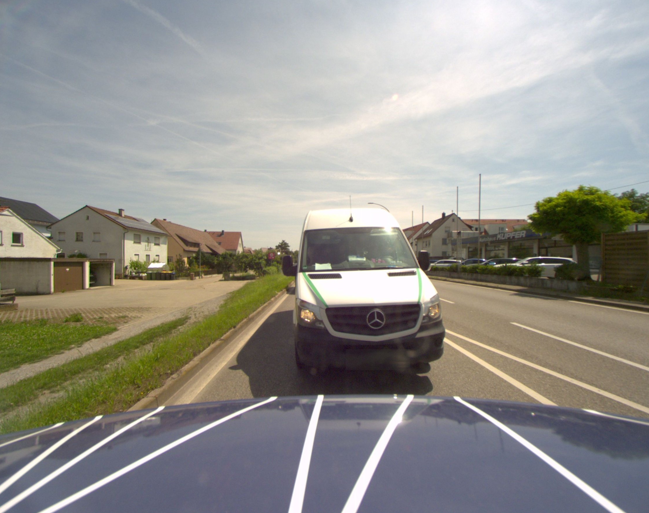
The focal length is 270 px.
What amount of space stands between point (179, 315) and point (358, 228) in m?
9.13

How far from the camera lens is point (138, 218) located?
42614 mm

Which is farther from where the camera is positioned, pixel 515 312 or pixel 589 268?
pixel 589 268

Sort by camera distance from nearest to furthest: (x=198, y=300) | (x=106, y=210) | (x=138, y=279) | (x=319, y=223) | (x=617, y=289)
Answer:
1. (x=319, y=223)
2. (x=617, y=289)
3. (x=198, y=300)
4. (x=138, y=279)
5. (x=106, y=210)

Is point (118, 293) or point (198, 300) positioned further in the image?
point (118, 293)

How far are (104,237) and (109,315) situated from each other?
3033 centimetres

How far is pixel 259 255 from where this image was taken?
1273 inches

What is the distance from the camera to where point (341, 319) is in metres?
2.94

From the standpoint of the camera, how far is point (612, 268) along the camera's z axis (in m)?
9.13

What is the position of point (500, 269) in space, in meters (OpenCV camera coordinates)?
(9.97, 0.76, 15.20)

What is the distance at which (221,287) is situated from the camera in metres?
22.6

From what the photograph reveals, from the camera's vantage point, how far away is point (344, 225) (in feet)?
15.0

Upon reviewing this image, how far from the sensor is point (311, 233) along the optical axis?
4.52 metres

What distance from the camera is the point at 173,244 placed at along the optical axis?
4975 centimetres

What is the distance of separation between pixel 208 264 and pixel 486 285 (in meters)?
45.9

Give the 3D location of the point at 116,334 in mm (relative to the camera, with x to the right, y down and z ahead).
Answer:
(-6159, 2318, 7693)

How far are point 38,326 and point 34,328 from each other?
1.18 metres

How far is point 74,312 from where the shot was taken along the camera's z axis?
37.0ft

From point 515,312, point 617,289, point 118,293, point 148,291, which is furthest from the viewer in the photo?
point 148,291

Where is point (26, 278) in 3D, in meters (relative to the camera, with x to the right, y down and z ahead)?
(-20.61, 1.53, 18.02)

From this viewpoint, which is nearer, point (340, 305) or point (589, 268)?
point (340, 305)

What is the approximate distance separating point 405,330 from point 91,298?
20.7 meters

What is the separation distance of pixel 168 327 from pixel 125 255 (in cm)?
3315
